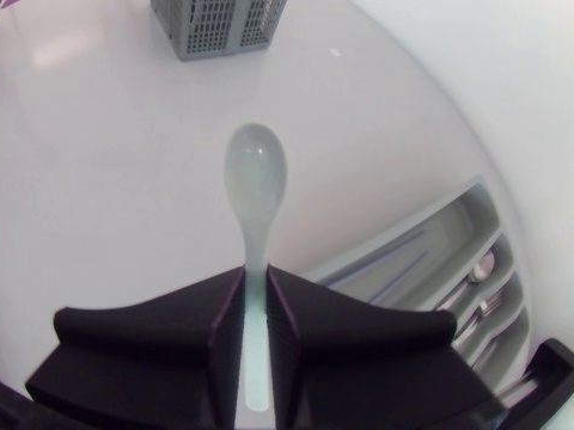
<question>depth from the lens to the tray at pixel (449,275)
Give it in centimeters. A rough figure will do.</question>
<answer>I'd estimate 27cm.</answer>
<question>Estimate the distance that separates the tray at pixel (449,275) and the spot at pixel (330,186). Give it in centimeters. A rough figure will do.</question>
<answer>~17cm</answer>
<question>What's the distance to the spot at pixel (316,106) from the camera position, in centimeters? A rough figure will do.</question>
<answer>The depth is 34cm.</answer>
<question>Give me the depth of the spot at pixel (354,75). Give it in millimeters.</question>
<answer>Roughly 403mm from the viewpoint.</answer>
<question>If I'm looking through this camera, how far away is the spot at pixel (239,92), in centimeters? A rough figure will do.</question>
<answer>Approximately 31cm.</answer>
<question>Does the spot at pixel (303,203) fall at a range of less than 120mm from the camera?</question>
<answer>nope</answer>
